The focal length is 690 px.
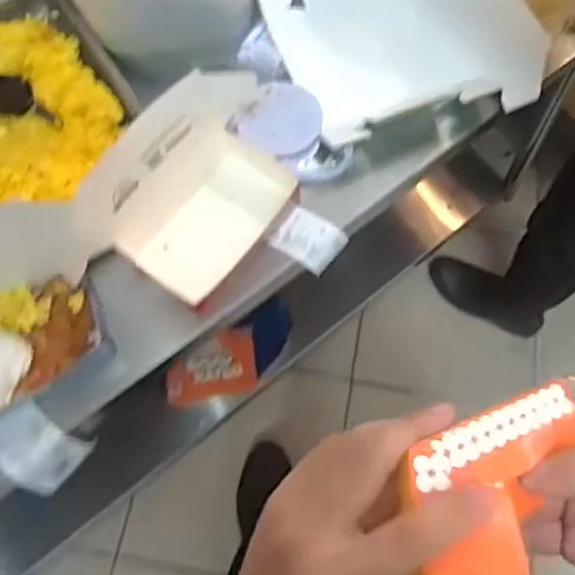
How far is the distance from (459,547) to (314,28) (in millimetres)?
711

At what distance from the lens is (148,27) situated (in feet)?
2.51

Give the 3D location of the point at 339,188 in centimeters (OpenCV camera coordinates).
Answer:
(6.9, -13.2, 89.2)

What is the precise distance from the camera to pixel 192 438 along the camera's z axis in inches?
57.60

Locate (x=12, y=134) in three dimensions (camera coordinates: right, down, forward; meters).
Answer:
(-0.329, -0.189, 0.846)

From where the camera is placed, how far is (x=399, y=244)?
1602mm

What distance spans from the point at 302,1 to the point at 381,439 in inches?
26.80

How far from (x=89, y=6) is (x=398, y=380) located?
112.7 cm

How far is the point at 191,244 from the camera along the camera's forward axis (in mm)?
837

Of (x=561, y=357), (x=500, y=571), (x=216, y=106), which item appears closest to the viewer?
(x=500, y=571)

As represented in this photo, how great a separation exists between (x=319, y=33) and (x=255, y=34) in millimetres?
87

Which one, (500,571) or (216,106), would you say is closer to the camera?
(500,571)

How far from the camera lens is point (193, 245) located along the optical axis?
0.84m

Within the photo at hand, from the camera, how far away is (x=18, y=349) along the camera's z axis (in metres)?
0.76

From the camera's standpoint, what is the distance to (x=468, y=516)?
0.36m

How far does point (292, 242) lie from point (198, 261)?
11.1 centimetres

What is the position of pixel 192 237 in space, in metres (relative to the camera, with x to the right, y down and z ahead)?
(-0.109, -0.065, 0.839)

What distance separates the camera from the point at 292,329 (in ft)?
4.83

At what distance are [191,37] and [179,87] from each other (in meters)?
0.16

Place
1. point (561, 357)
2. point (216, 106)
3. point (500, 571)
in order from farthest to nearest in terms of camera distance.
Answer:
point (561, 357)
point (216, 106)
point (500, 571)

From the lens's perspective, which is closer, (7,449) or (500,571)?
(500,571)

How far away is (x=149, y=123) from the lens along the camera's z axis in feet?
2.30
